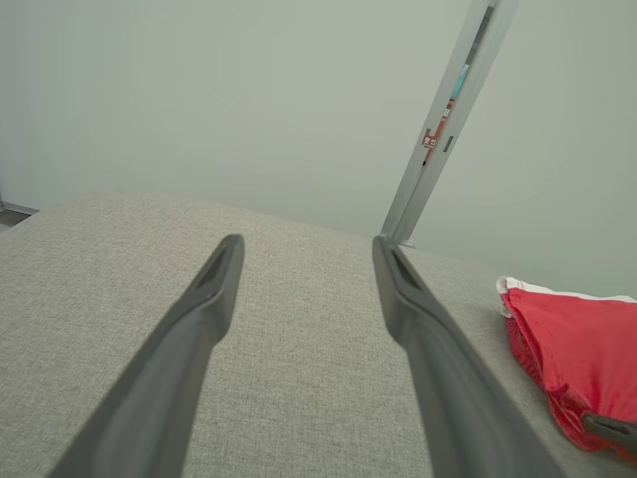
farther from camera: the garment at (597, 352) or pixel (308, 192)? pixel (308, 192)
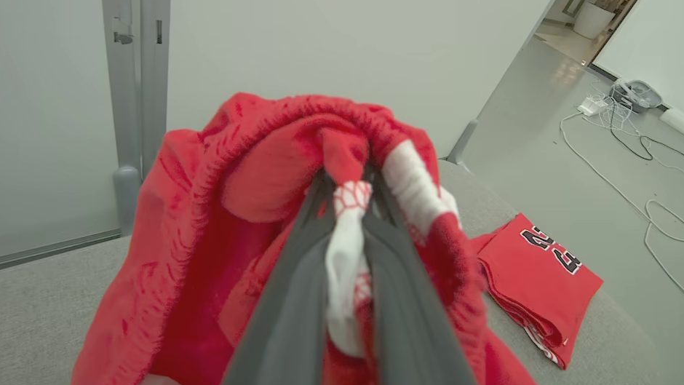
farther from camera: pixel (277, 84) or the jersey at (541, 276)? pixel (277, 84)
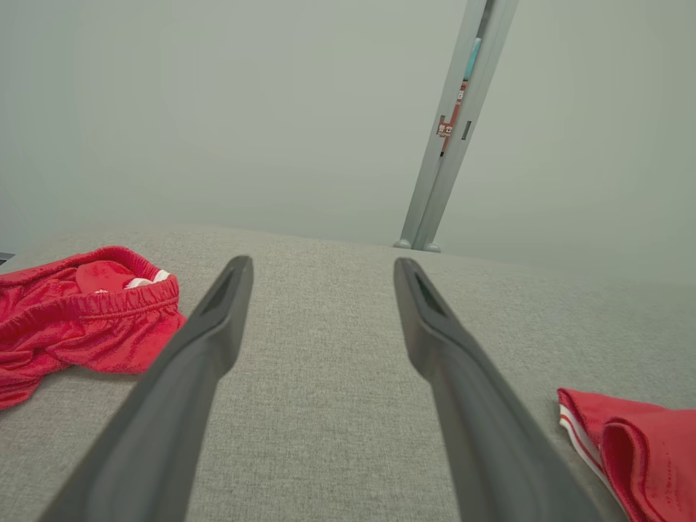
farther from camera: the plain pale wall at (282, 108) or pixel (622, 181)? pixel (622, 181)
